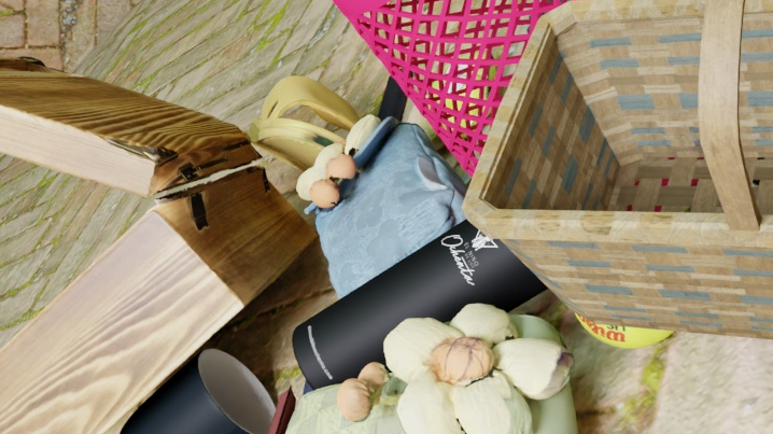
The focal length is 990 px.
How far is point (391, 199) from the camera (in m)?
0.66
